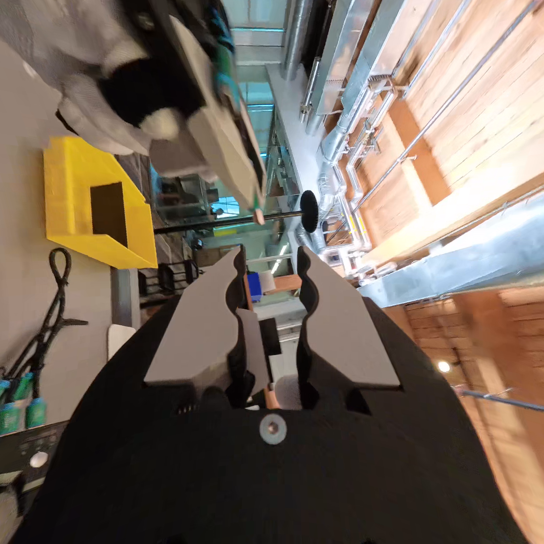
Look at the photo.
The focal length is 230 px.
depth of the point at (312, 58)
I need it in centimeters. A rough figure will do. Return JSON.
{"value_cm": 428}
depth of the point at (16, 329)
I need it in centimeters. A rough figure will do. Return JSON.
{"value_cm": 33}
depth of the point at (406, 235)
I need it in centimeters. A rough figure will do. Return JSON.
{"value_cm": 238}
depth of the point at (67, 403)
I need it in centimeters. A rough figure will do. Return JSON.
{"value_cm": 40}
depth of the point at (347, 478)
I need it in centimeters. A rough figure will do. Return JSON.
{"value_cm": 4}
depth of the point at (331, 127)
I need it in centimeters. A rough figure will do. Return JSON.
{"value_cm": 409}
